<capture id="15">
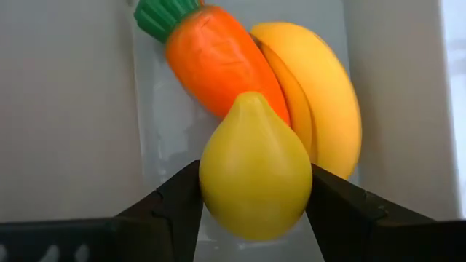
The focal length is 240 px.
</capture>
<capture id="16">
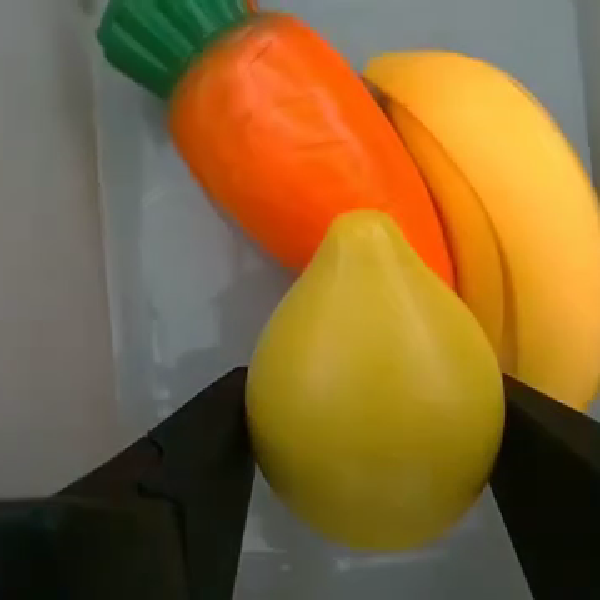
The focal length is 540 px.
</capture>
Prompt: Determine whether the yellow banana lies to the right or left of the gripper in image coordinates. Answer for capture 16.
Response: right

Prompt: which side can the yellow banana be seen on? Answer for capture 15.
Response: right

